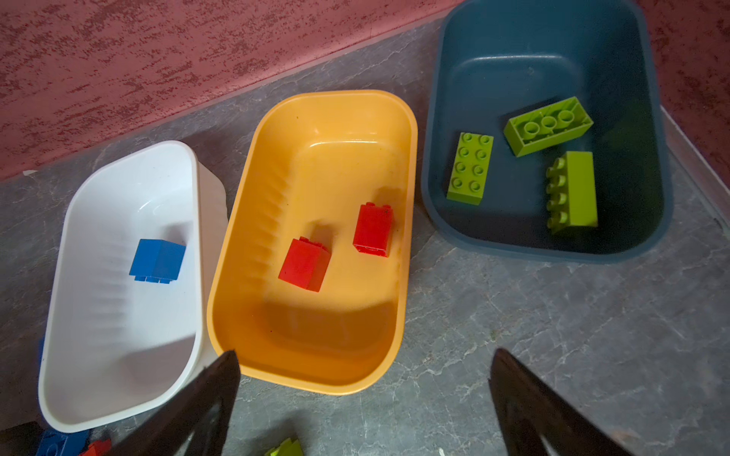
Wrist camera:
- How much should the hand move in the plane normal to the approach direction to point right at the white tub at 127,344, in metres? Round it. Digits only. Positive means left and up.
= (0.26, -0.16)
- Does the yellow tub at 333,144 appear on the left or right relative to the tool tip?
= left
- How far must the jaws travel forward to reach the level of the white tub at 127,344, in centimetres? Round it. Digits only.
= 14
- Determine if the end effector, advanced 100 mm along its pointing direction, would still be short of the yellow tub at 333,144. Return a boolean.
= true
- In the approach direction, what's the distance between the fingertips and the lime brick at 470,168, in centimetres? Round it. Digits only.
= 18
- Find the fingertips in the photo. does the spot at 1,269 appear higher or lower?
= higher
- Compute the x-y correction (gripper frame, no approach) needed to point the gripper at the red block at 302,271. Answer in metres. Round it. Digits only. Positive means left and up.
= (0.05, -0.06)
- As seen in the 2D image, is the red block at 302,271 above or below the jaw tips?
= above
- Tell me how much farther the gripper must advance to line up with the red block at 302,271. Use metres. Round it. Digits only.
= 0.13
